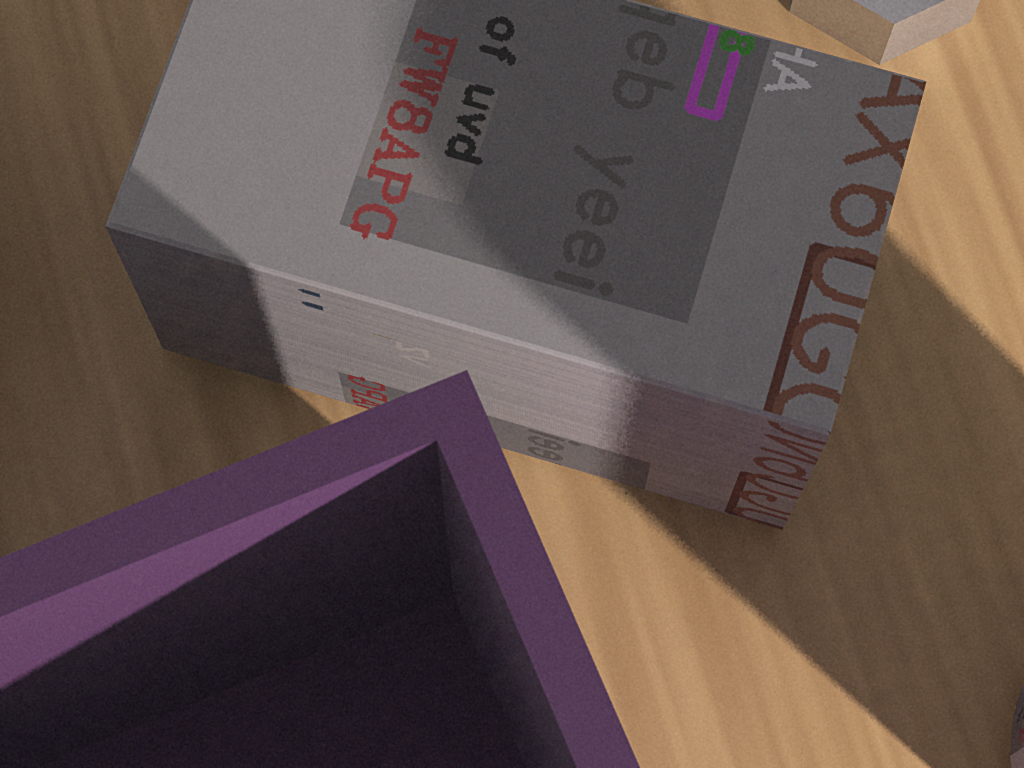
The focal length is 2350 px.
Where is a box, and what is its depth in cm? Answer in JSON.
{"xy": [526, 223], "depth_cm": 40.8}
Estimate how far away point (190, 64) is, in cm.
41.6
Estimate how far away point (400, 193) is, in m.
0.409
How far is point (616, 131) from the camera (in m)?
0.413
